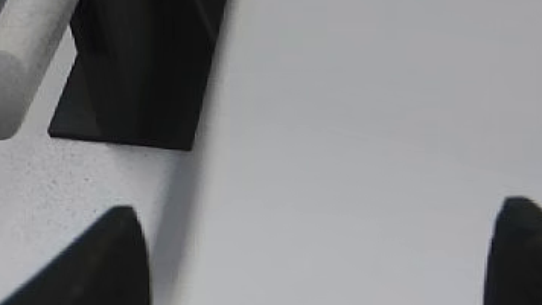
the handle at (46, 5) lateral side relative to the gripper:
left
the handle at (46, 5) forward distance from tips along the gripper's pointing direction (cm):
16.5
